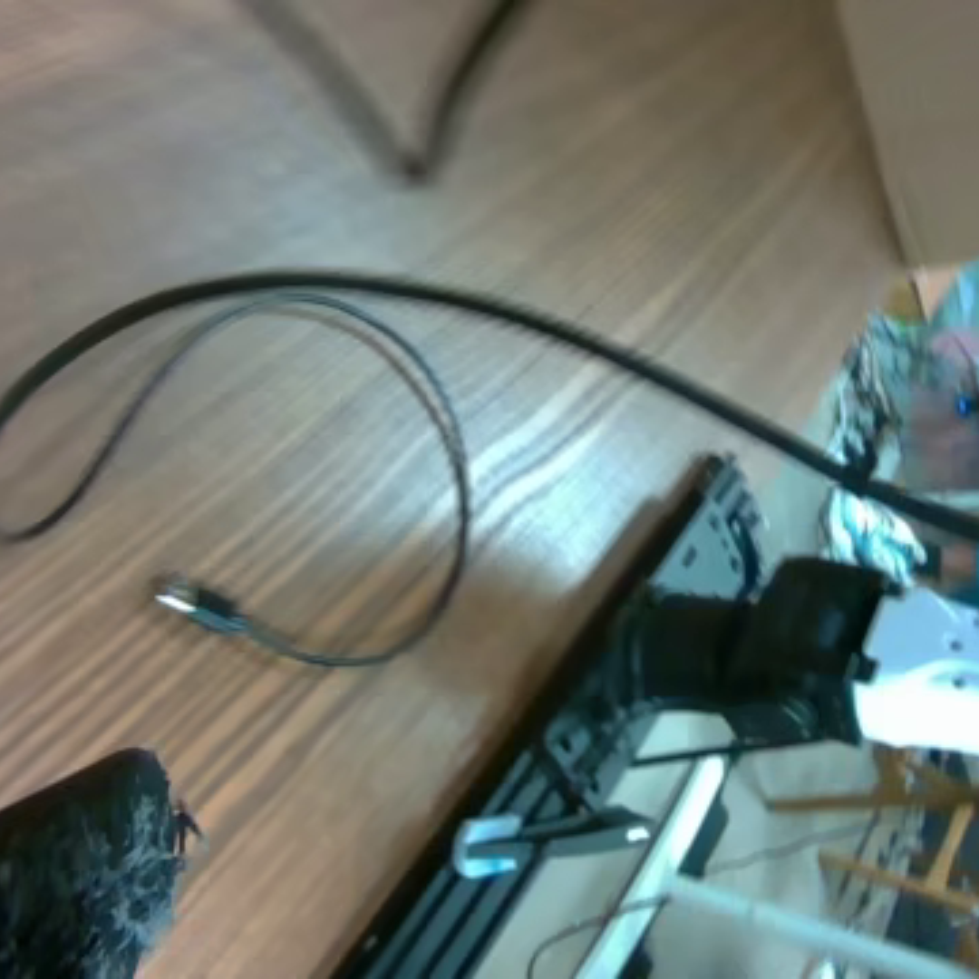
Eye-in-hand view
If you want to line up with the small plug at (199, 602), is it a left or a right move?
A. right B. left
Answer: B
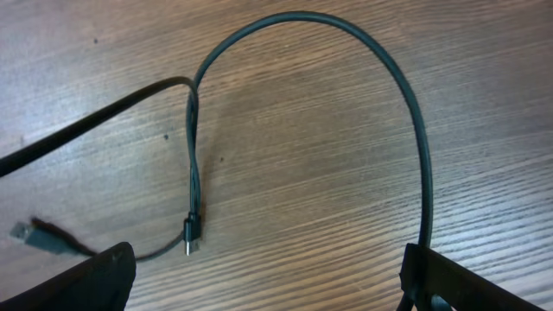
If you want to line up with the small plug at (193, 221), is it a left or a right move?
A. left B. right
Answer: A
